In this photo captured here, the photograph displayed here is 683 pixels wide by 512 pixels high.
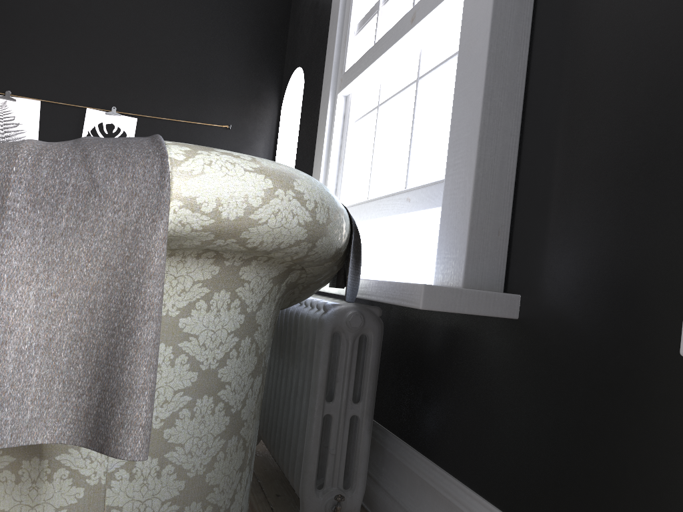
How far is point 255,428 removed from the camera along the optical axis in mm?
1600

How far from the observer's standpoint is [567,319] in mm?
1429

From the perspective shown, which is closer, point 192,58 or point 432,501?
point 432,501

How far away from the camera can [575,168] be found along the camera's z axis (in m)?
1.47

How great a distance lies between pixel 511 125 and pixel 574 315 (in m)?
0.59

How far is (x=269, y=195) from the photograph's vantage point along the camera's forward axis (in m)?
1.13

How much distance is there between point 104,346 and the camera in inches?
38.4

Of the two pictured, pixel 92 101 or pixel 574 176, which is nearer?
pixel 574 176

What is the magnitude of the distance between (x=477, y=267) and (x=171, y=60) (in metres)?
4.33

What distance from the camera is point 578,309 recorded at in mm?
1398

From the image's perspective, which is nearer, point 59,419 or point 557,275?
point 59,419

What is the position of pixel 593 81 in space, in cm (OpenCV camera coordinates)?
(61, -45, 144)

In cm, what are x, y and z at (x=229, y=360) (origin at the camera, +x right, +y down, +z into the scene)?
(-26, 21, 135)

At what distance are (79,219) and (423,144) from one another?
5.11ft

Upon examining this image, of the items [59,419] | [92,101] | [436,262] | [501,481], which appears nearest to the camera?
[59,419]

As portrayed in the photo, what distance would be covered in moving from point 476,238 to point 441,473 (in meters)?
0.78

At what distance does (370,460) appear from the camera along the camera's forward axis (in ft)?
7.96

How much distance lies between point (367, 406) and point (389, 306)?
52 cm

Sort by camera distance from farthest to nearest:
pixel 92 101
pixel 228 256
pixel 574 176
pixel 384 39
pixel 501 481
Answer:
pixel 92 101 → pixel 384 39 → pixel 501 481 → pixel 574 176 → pixel 228 256

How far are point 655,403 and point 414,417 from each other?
3.54ft

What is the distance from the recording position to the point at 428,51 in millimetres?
2320

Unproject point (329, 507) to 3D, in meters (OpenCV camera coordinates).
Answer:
(-0.04, 0.83, 2.03)

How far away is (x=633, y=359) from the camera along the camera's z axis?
123 cm
